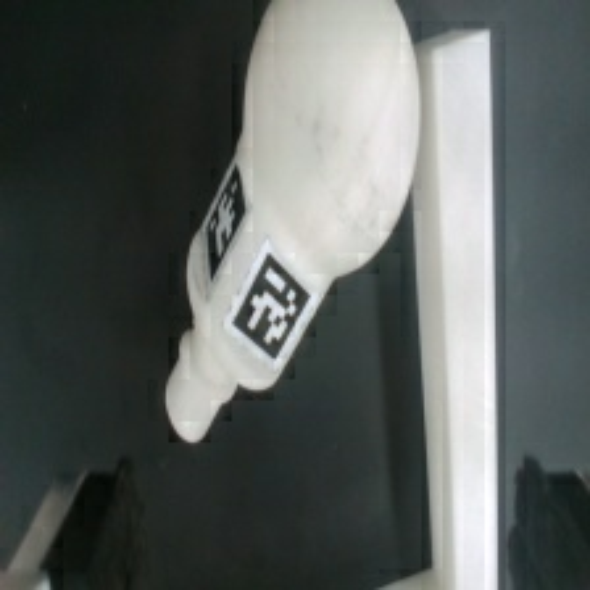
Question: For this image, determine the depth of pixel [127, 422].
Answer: Approximately 8 in.

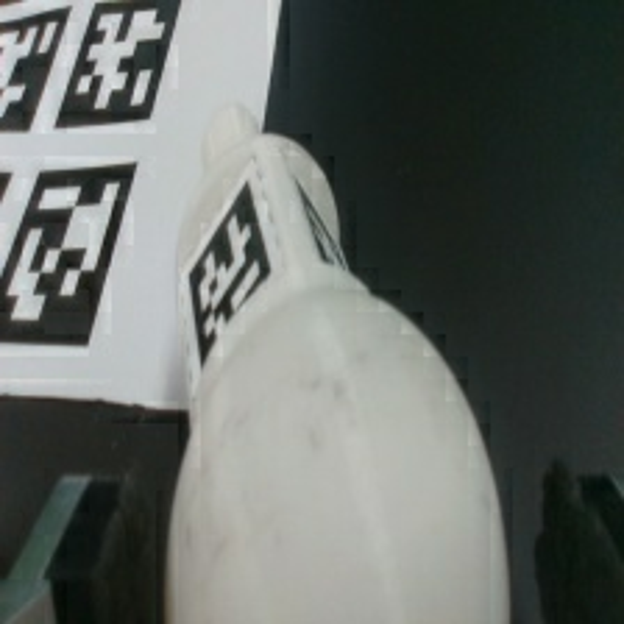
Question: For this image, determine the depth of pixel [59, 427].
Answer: Approximately 6 in.

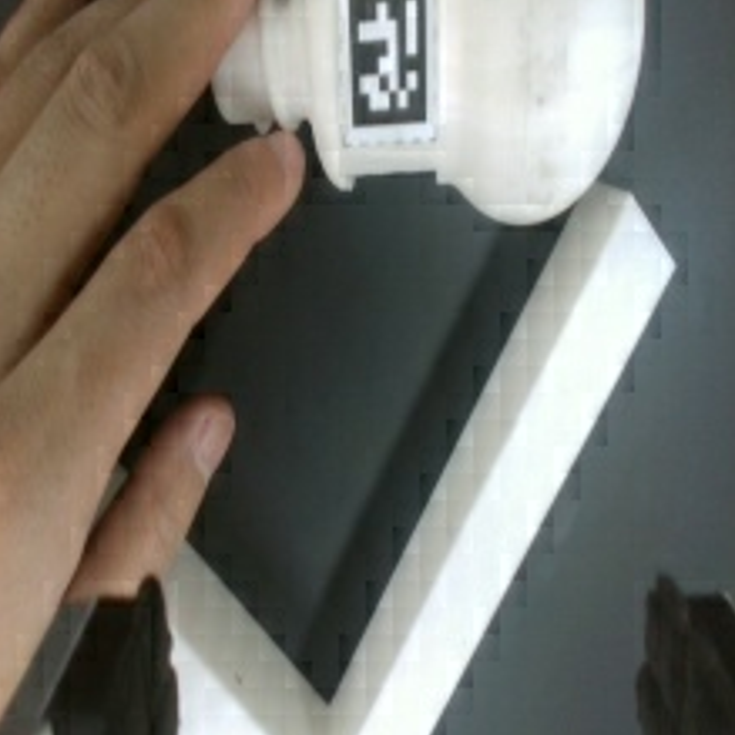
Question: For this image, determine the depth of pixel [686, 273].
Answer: Approximately 8 in.

